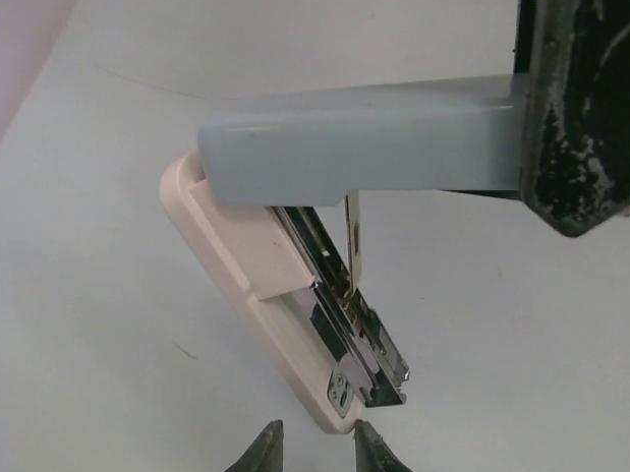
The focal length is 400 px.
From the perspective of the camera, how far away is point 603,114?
5.0 cm

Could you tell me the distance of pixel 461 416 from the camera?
0.217 m

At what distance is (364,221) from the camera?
0.239 m

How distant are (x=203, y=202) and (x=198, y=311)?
0.210 m

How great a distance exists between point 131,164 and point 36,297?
16.0 centimetres

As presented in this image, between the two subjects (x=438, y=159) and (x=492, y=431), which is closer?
(x=438, y=159)

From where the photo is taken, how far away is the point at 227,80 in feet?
0.915

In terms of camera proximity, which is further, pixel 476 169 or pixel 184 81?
pixel 184 81

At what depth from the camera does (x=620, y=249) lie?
0.189 metres

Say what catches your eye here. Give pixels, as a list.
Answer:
- stapler (248, 289)
- thin blade (354, 239)

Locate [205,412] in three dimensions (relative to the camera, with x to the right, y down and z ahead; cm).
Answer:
(-8.1, 12.9, 27.9)

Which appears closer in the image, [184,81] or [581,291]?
[581,291]

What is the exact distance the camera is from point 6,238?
368mm

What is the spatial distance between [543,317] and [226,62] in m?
0.260

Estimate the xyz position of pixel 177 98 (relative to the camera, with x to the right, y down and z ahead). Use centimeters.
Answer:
(-10.4, -10.3, 29.6)

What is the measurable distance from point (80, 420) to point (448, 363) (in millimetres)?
307

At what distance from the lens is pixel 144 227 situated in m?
0.305

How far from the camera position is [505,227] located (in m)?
0.209
